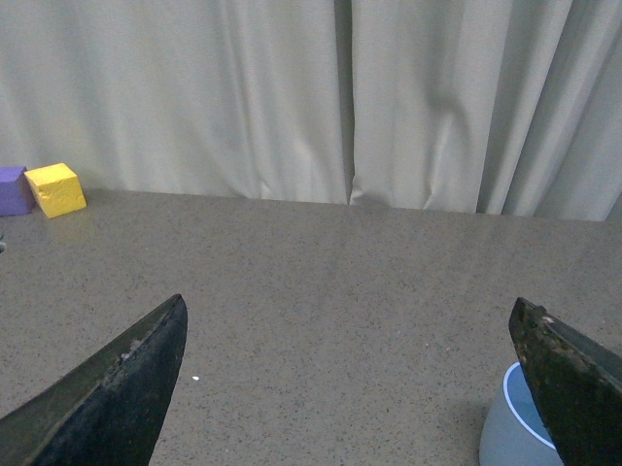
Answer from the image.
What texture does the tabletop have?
The tabletop has a fine, speckled grey-brown texture.
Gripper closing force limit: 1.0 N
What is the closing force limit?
1.0 N
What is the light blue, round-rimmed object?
It looks like a light blue cup.
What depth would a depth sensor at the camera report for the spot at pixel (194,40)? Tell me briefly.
Somewhere near 22.3 inches.
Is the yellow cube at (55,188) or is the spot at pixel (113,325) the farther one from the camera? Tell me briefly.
The yellow cube at (55,188) sits farther back.
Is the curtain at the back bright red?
No, the curtain at the back is pale grey.
